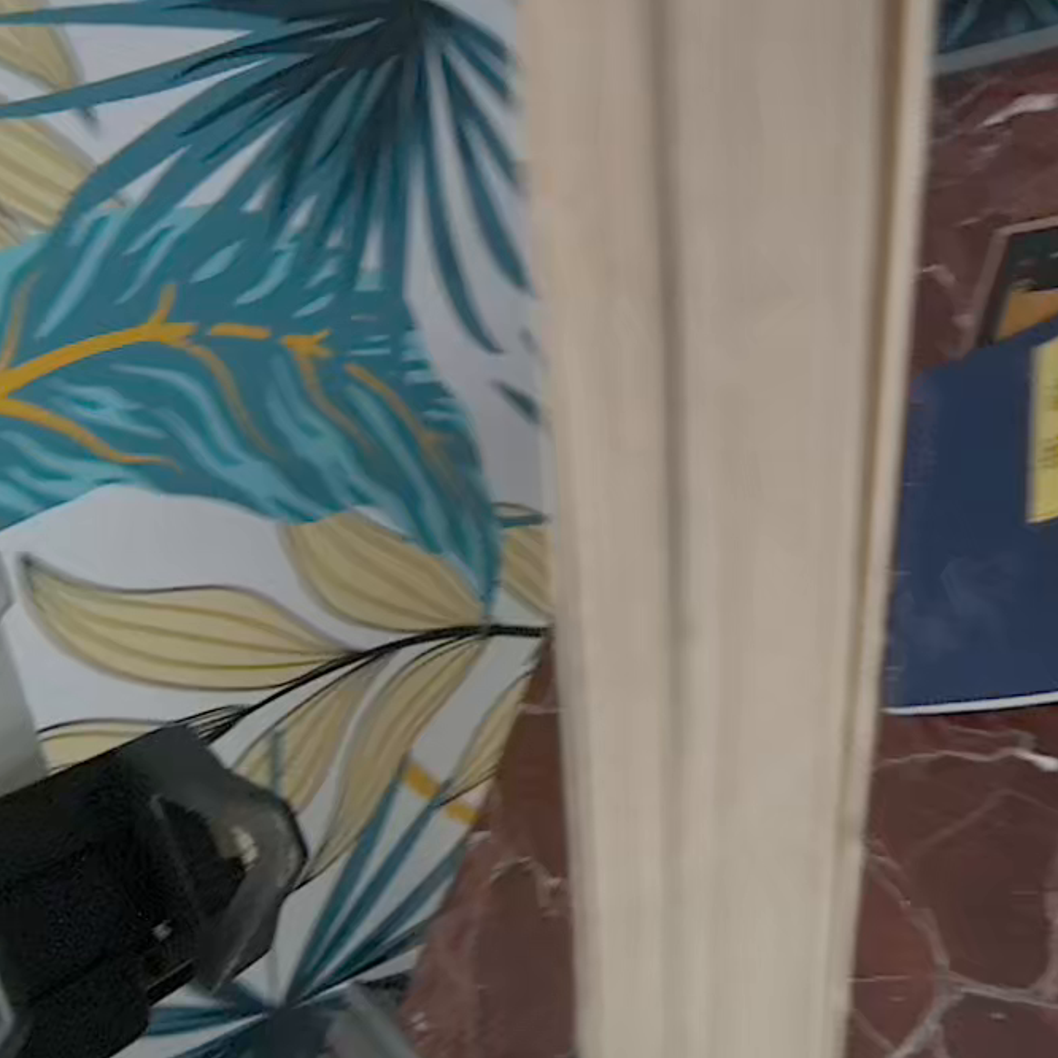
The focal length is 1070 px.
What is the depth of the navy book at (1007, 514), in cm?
53.4
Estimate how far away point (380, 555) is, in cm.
80.2
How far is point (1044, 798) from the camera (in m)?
0.50
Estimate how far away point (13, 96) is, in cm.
62.9
